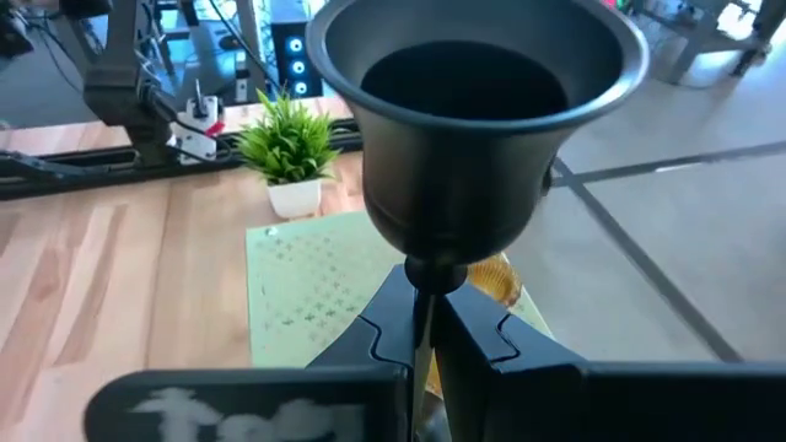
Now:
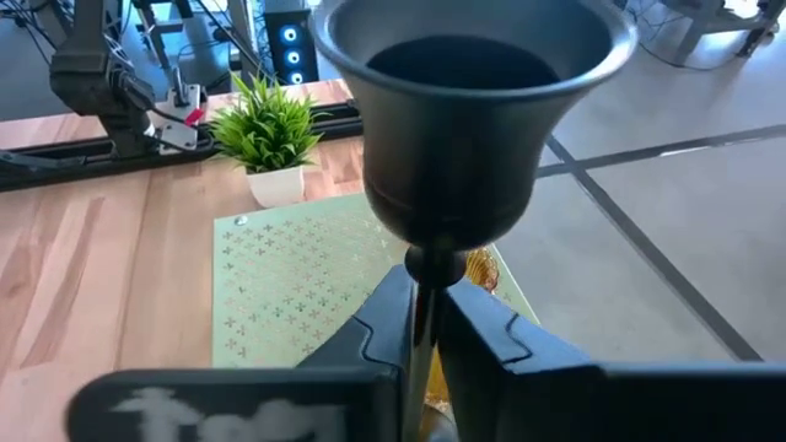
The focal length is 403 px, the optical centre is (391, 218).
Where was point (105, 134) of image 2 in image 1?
[128, 143]
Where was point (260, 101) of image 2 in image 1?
[284, 117]
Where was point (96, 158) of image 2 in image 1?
[119, 167]
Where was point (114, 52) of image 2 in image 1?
[144, 67]
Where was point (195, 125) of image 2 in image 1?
[214, 136]
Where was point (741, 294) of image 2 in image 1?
[733, 308]
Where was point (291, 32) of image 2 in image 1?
[297, 43]
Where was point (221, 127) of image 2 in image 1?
[245, 140]
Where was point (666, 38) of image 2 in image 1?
[662, 56]
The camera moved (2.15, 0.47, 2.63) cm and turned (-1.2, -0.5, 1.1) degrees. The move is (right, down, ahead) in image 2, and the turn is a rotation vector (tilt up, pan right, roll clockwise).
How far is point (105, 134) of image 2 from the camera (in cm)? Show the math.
In image 1: (128, 143)
Lens distortion: small
With the camera's turn undone = (128, 143) rotated by (1.2, 0.5, -1.1) degrees = (130, 140)
Disparity in x = 130 - 105 = 25 px
Pixels from centre = 130 - 391 = -261 px
Depth = (focal length × move right - pixels from centre × move ahead) / disparity = (403 × 2.15 - (-261) × 2.63) / 25 = (866.45 - (-686.43)) / 25 = 1552.88 / 25 = 62.1 cm
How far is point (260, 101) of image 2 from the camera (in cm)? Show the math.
In image 1: (284, 117)
Lens distortion: small
With the camera's turn undone = (284, 117) rotated by (1.2, 0.5, -1.1) degrees = (285, 110)
Disparity in x = 285 - 260 = 25 px
Pixels from centre = 285 - 391 = -106 px
Depth = (focal length × move right - pixels from centre × move ahead) / disparity = (403 × 2.15 - (-106) × 2.63) / 25 = (866.45 - (-278.78)) / 25 = 1145.23 / 25 = 45.8 cm
